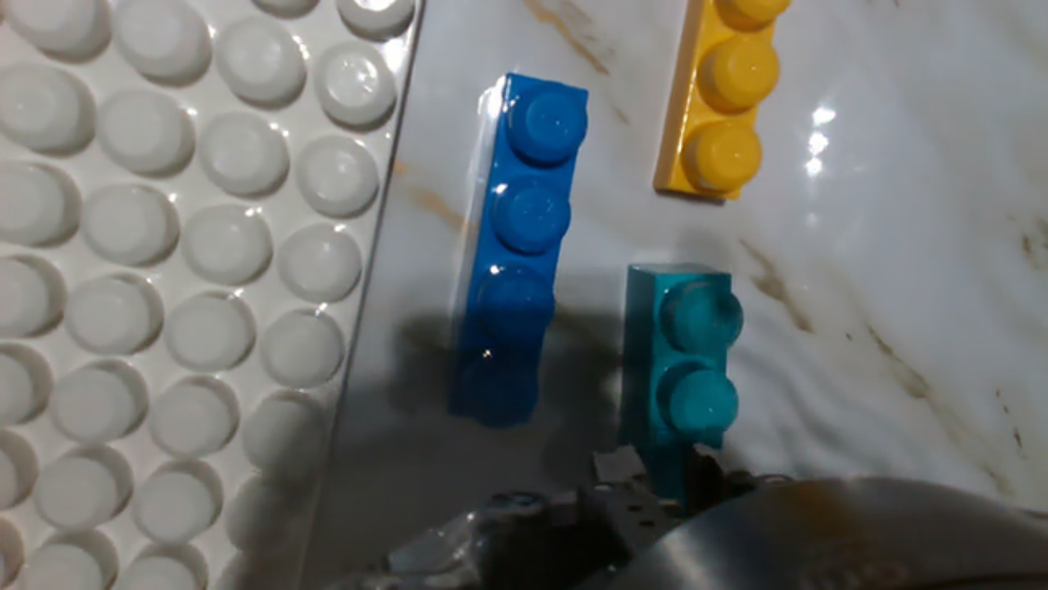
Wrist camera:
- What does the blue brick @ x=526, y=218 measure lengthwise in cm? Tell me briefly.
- Roughly 12.0 centimeters.
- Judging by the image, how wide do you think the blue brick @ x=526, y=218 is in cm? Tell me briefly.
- Somewhere near 2.9 centimeters.
